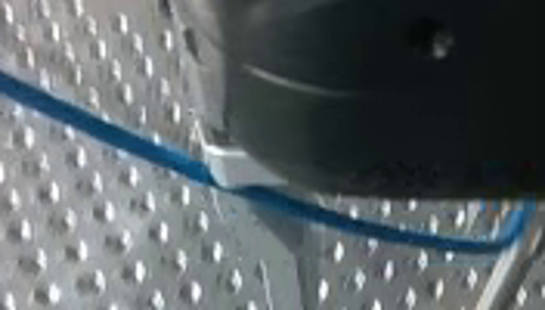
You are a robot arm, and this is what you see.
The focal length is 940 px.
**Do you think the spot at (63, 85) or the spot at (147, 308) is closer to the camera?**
the spot at (147, 308)

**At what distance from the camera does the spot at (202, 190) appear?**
~0.361 m

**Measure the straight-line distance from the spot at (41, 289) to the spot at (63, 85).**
~0.102 m

